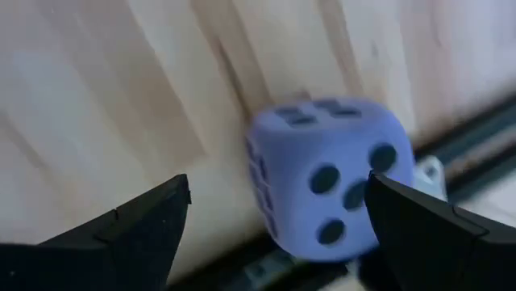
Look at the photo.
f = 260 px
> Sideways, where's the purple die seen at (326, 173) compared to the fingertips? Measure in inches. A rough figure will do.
1 in to the right
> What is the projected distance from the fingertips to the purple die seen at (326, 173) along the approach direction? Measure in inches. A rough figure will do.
1 in
